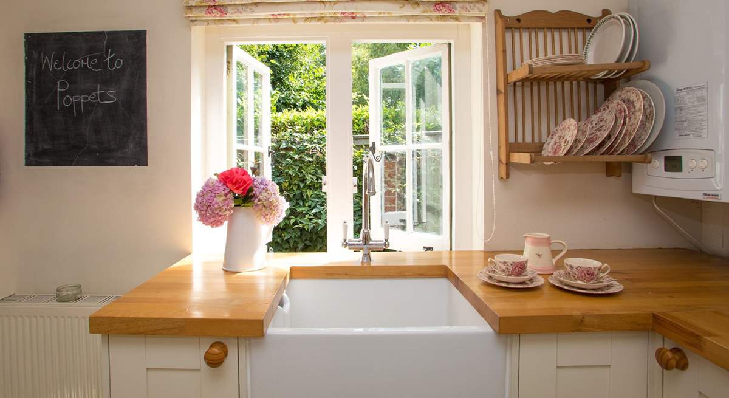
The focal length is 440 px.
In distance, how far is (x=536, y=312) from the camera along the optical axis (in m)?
1.04

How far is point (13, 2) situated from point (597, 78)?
2264 mm

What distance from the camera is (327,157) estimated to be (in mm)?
1890

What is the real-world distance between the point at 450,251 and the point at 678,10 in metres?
1.12

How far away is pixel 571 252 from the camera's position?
66.7 inches

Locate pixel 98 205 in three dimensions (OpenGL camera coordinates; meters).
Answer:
(-1.05, -0.03, -1.74)

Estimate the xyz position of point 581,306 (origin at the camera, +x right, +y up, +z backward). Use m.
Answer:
(0.53, -0.26, -1.08)

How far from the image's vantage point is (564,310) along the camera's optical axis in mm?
1048

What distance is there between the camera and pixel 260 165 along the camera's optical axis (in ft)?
7.07

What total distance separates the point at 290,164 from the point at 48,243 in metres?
2.44

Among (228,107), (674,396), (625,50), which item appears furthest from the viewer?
(228,107)

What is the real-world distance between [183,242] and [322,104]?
3.41m

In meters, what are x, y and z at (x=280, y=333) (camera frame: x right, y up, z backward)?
(-0.20, -0.32, -1.06)

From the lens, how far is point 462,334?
3.48 feet

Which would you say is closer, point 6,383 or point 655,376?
point 655,376

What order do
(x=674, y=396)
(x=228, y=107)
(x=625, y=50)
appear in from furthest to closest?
(x=228, y=107)
(x=625, y=50)
(x=674, y=396)

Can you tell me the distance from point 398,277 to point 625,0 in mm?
1406

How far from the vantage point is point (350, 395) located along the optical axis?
1058mm

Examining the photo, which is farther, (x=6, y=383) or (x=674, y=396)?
(x=6, y=383)

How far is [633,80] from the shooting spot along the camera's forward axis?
1653 millimetres

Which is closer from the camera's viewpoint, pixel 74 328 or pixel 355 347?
pixel 355 347

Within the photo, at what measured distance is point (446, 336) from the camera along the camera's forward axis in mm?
1063

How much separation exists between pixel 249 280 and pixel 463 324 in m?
0.66
